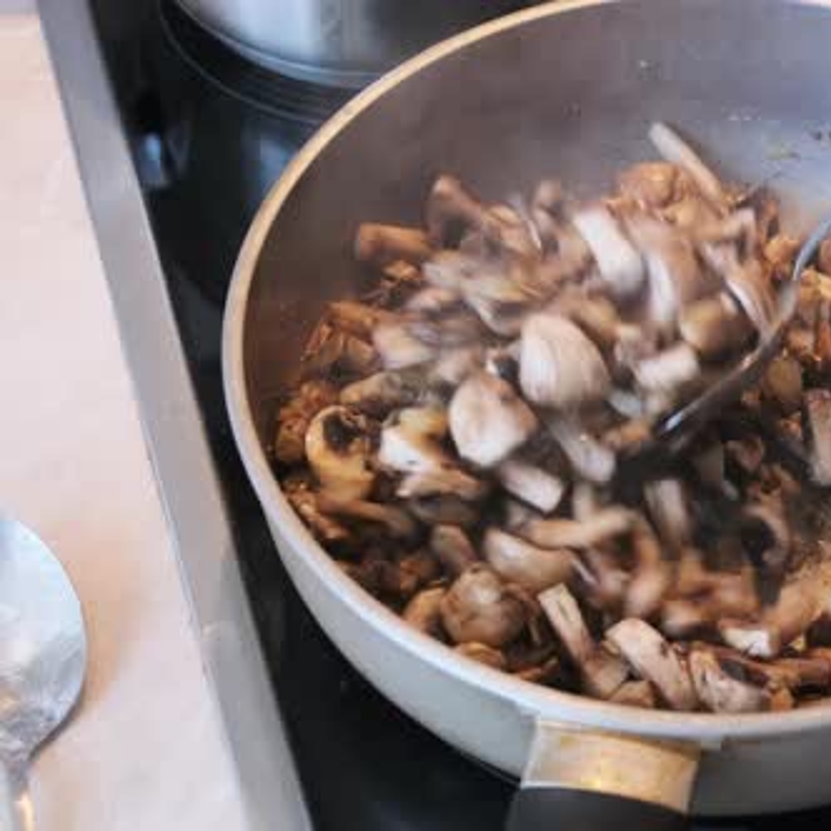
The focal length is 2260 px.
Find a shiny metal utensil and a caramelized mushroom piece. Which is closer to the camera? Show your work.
Shiny metal utensil: pixel (787, 296), depth ~ 63.8 cm
Caramelized mushroom piece: pixel (581, 644), depth ~ 54.9 cm
Depths: 54.9 < 63.8
Closer to the camera: caramelized mushroom piece
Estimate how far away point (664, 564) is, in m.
0.58
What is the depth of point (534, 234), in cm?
64.9
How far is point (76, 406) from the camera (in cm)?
64.0
